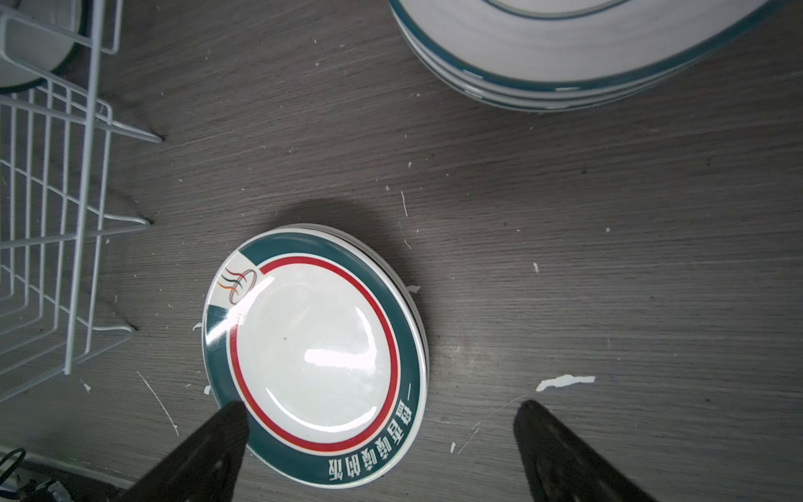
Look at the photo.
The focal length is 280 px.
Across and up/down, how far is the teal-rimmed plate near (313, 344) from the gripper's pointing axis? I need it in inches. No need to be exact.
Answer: Left: 2in; down: 2in.
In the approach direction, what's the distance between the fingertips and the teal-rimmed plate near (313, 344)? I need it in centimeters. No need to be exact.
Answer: 9cm.
